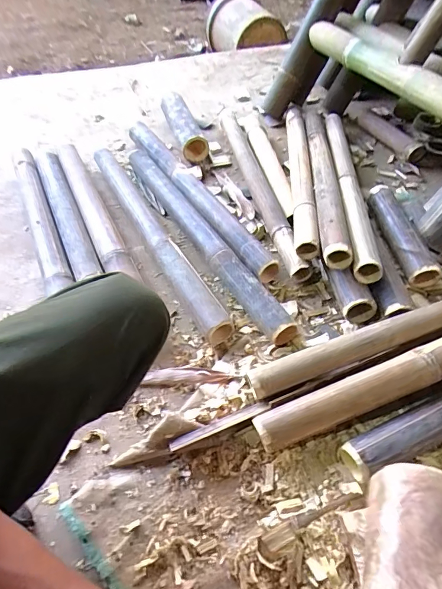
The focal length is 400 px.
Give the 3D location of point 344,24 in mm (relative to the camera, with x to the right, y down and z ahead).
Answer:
(314, -689, 1008)

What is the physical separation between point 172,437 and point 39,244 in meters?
0.497

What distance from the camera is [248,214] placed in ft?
2.871

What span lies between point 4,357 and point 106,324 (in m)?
0.097

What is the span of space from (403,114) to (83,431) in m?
1.135

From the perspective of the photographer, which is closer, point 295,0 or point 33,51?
point 33,51

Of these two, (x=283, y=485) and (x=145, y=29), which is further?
(x=145, y=29)

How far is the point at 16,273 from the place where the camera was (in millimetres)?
811

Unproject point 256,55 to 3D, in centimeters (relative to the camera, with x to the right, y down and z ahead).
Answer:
(13.1, -87.3, 144.5)

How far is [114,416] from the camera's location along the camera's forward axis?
626mm

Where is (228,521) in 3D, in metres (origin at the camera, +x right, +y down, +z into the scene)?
(0.010, 0.307, 0.535)

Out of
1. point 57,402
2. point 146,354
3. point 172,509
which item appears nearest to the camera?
point 57,402

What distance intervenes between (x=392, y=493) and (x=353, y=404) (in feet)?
1.021

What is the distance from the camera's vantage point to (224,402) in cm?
62.1

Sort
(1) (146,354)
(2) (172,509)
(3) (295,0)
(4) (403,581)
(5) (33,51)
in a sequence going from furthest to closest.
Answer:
(3) (295,0), (5) (33,51), (2) (172,509), (1) (146,354), (4) (403,581)

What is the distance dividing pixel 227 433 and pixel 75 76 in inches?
56.12

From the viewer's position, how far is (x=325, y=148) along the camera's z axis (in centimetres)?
94.1

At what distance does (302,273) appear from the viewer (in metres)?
0.760

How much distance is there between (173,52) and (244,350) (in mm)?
1671

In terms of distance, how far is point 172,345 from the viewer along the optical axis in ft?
2.320

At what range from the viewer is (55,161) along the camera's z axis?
97.0cm

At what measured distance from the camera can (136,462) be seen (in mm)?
579
